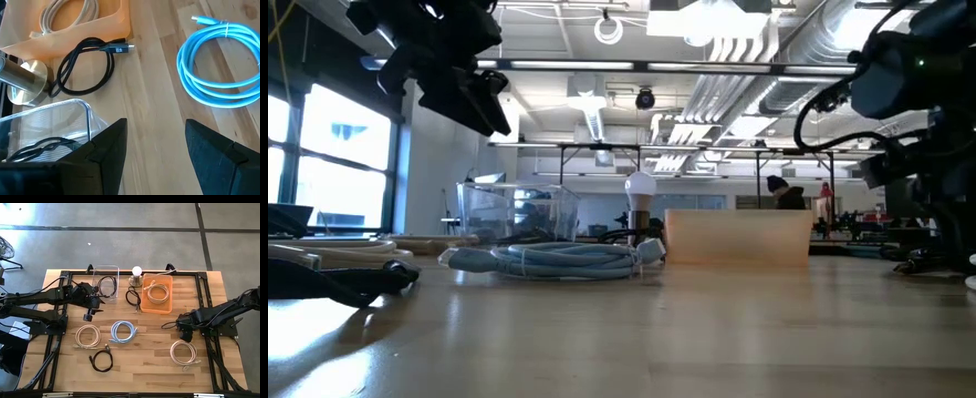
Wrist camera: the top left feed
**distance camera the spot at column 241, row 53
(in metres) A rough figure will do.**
It's about 0.25 metres away.

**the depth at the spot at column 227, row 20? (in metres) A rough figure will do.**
Somewhere near 0.28 metres.

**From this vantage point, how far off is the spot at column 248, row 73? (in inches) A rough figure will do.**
I'd estimate 10 inches.

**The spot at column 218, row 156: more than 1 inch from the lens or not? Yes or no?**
yes

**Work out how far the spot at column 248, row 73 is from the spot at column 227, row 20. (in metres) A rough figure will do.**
That's roughly 0.10 metres.

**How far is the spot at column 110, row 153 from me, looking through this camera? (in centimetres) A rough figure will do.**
7 centimetres.

